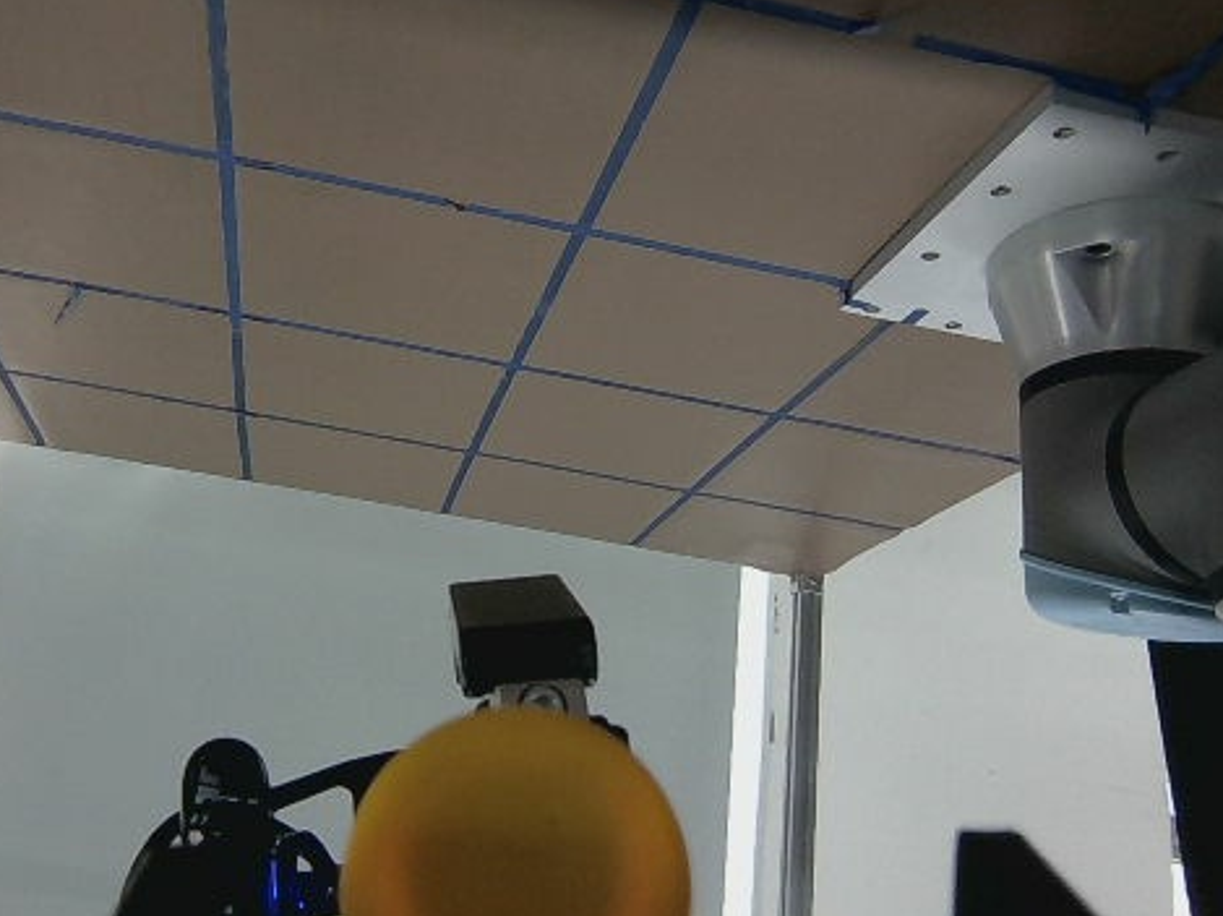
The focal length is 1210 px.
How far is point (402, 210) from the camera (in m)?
0.82
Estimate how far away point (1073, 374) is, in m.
0.69
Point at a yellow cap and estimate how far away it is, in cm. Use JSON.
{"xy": [515, 870], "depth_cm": 16.1}
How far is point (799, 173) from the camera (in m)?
0.72
